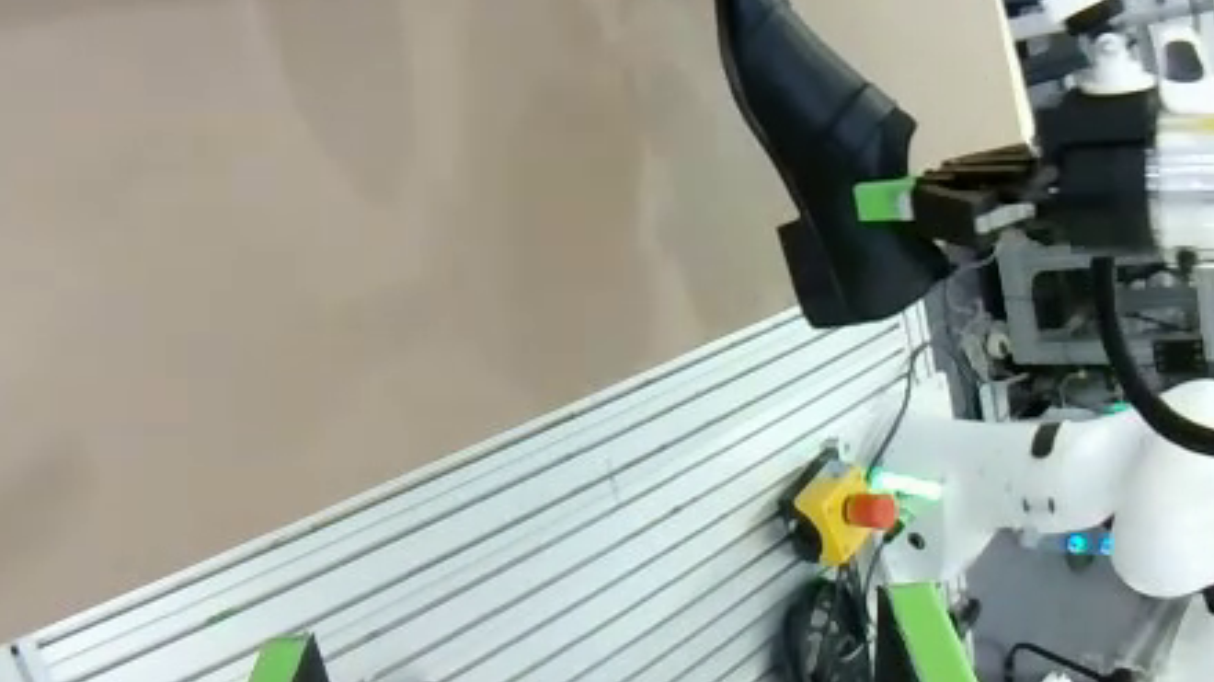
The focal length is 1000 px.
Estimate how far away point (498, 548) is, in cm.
76.3
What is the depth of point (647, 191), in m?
0.679
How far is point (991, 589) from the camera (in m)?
2.763
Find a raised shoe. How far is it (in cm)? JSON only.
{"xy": [809, 111], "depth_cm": 59.0}
